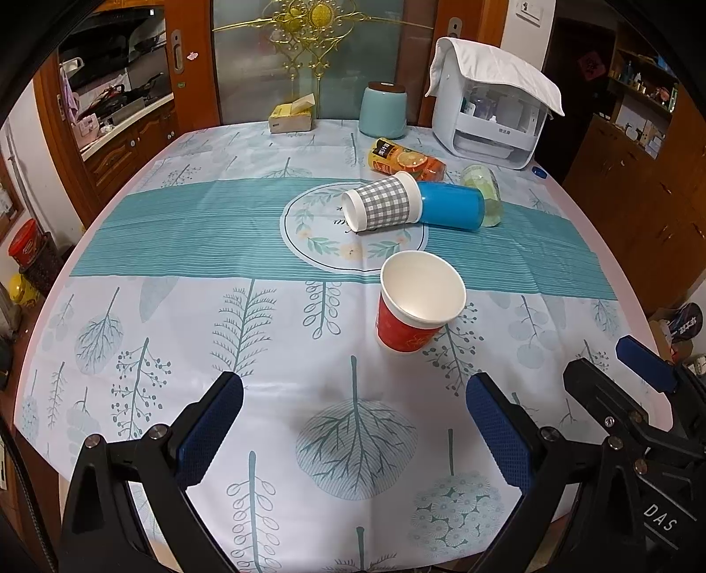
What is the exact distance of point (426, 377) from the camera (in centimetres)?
23.8

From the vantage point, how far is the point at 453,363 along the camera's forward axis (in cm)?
24.9

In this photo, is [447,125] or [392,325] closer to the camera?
[392,325]

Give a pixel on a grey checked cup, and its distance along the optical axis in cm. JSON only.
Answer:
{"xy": [382, 207], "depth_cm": 30.9}

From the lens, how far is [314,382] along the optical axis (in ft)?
0.754

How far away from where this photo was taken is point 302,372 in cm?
23.4

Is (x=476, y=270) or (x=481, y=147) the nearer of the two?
(x=476, y=270)

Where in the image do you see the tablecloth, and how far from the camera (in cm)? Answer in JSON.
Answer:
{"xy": [177, 318], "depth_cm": 25.3}

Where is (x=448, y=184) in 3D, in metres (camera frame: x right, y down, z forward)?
(0.133, -0.157, 0.334)

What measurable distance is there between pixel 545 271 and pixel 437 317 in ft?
0.925

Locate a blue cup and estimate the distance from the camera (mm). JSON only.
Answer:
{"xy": [450, 205], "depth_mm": 327}

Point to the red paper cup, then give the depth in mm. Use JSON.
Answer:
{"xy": [417, 304], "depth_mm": 209}

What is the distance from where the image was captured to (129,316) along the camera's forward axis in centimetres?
24.6

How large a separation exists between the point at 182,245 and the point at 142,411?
229mm

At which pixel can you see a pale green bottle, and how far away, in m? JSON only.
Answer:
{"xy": [492, 196], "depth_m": 0.344}

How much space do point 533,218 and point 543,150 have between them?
71.65 inches

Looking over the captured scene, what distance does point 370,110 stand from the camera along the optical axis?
1.675 feet

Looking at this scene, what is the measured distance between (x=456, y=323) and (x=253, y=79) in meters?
0.804

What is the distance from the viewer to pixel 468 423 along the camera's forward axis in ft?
0.697

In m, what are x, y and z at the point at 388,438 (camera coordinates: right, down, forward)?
(0.031, 0.116, 0.204)

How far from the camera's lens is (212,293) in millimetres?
277

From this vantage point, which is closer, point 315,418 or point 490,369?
point 315,418

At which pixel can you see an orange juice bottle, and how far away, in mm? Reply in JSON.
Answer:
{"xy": [406, 160], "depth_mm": 392}
